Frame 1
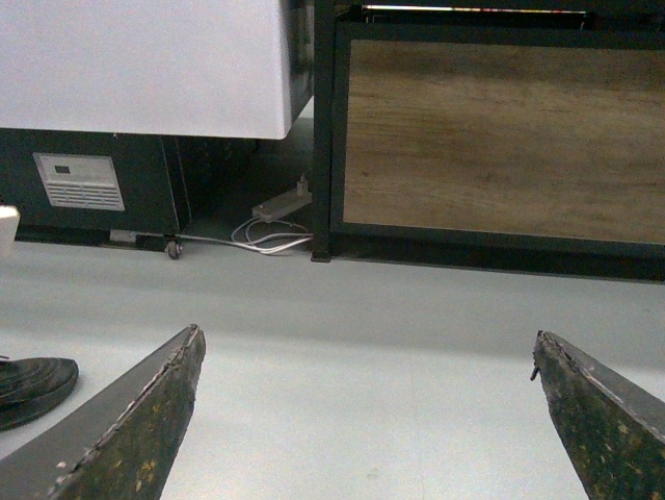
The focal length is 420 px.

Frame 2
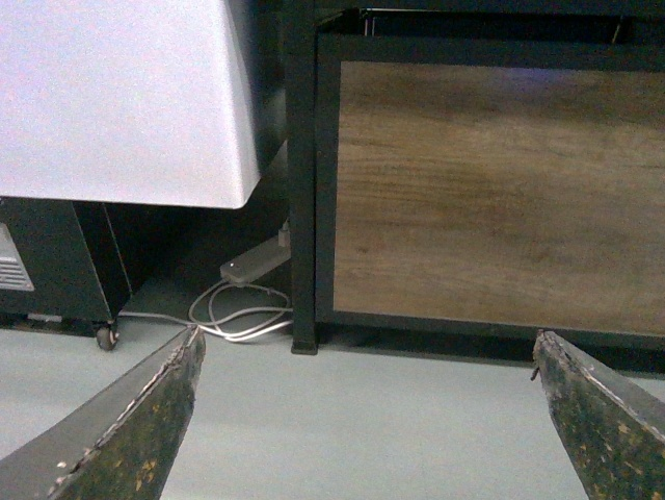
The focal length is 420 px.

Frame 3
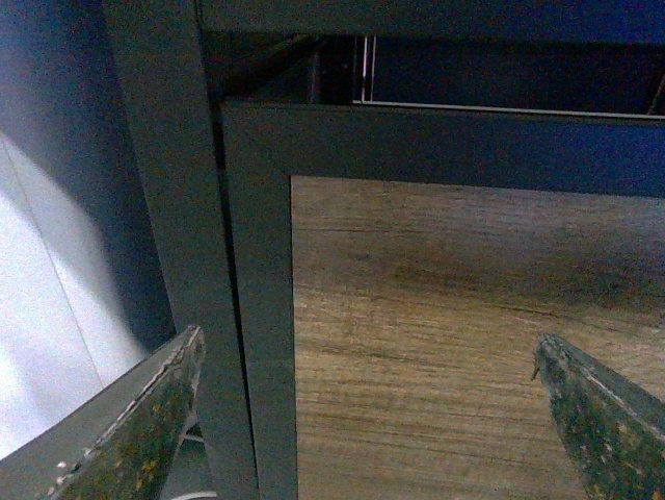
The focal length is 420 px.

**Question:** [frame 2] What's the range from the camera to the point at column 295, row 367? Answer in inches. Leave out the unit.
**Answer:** 29.4

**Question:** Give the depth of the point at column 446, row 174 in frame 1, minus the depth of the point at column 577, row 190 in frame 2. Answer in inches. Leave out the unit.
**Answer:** 13.9

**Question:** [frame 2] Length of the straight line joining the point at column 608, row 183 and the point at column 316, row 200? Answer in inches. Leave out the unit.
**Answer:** 15.4

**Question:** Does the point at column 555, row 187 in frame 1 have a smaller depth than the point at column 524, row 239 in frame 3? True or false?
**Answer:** false

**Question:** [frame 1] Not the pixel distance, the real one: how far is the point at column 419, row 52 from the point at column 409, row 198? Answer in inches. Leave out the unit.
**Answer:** 11.8

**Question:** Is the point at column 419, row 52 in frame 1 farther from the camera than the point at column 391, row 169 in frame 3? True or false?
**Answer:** true

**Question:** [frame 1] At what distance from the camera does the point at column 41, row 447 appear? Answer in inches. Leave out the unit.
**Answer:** 2.4

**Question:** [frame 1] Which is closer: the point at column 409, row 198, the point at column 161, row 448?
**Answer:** point at column 161, row 448

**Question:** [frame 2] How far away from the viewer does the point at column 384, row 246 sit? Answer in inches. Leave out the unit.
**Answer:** 24.9

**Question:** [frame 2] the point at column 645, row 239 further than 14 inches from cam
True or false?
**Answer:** true

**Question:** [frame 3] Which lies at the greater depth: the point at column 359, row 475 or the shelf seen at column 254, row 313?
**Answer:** point at column 359, row 475

